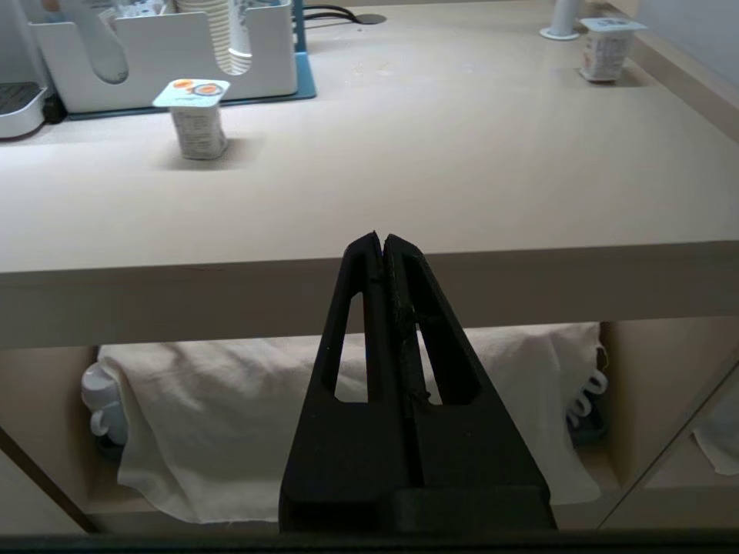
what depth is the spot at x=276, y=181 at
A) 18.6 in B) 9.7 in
A
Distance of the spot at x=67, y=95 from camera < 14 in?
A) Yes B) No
B
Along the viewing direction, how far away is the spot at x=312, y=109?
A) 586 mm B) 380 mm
A
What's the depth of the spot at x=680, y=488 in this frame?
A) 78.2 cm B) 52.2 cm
A
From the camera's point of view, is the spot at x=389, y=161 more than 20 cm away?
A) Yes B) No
A
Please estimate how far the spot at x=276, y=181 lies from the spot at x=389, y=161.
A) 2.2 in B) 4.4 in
B
